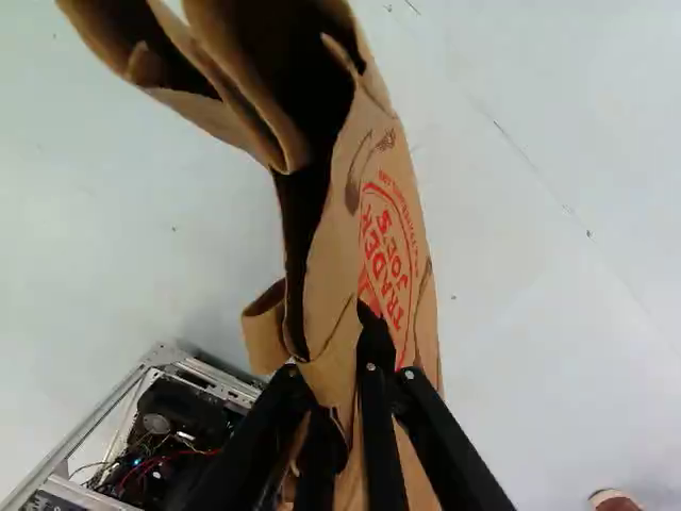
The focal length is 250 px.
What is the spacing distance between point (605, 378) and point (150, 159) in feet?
3.67

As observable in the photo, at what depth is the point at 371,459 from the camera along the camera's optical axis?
0.09 m

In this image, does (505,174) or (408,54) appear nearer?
(408,54)

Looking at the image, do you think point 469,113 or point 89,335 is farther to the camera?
point 89,335

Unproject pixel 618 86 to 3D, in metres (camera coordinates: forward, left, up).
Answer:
(0.400, -0.450, 0.303)

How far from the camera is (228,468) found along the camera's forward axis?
8.4cm

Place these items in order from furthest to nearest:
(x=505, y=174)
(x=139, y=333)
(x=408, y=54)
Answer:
(x=139, y=333), (x=505, y=174), (x=408, y=54)

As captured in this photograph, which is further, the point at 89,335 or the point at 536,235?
the point at 89,335

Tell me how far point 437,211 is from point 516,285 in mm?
242

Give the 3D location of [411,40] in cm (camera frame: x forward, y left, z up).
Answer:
(37.9, -9.4, 34.5)

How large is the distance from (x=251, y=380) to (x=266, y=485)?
0.59 metres

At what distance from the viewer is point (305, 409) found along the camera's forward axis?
0.12 metres

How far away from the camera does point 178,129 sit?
417 millimetres

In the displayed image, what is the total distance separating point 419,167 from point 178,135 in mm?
414

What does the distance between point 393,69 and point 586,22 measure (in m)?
0.31

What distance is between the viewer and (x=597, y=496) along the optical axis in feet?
2.65

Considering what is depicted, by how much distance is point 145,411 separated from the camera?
1.552 ft

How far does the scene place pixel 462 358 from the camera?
0.60m

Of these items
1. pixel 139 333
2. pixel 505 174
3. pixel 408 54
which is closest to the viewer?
pixel 408 54

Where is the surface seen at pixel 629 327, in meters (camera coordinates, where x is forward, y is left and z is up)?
(0.574, -0.655, -0.140)

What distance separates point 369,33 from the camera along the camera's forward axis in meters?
0.38

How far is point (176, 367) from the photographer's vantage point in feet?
1.66

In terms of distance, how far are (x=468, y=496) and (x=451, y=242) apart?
46.4 centimetres
